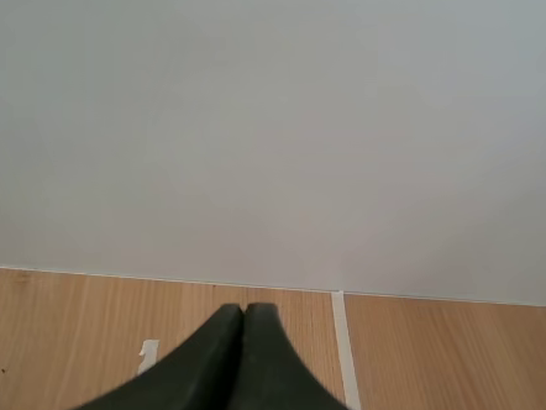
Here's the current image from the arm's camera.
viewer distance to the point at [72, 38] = 270 millimeters
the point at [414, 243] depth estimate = 412 millimeters
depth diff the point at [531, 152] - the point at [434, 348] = -97 millimeters
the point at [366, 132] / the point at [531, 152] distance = 127 millimeters
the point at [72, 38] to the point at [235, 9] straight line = 93 millimeters
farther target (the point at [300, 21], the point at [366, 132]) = the point at [366, 132]
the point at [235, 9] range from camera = 258 millimeters
